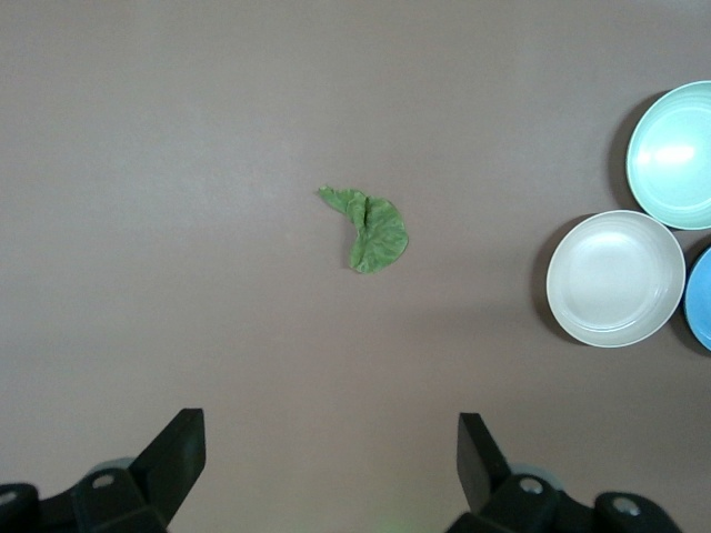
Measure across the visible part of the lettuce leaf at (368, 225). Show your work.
Physical span ≈ 12.2 cm
Edges: (352, 188), (386, 266)
Span in pixels = √((386 − 352)² + (266 − 188)²) = 85 px
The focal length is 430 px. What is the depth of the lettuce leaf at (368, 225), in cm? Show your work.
Depth = focal length × physical span ÷ span in pixels = 430 × 12.2 ÷ 85 = 61.7 cm
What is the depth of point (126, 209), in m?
0.62
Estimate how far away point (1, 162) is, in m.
0.61
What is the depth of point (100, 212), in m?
0.62
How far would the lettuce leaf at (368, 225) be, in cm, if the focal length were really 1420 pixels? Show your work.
Depth = focal length × physical span ÷ span in pixels = 1420 × 12.2 ÷ 85 = 203.8 cm
